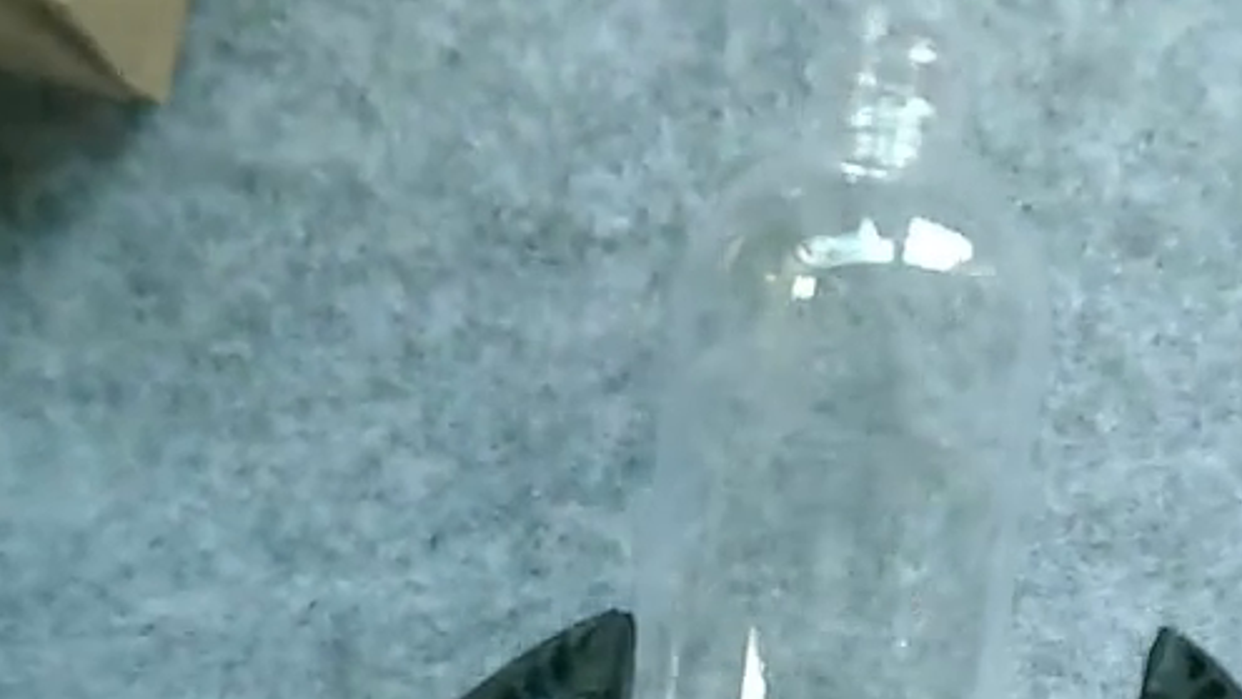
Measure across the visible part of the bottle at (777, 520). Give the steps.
Actual size ≈ 5.0 cm
Edges: (649, 507), (1012, 546)
Size in the image = √((1012 - 649)² + (546 - 507)²) = 365 px
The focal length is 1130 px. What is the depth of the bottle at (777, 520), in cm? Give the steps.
Depth = focal length × actual size / size in the image = 1130 × 5.0 / 365 = 15.5 cm
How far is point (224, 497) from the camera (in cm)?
13.4
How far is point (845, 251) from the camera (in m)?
0.147
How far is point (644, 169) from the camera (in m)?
0.141
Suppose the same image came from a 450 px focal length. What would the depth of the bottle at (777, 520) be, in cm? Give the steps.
Depth = focal length × actual size / size in the image = 450 × 5.0 / 365 = 6.2 cm
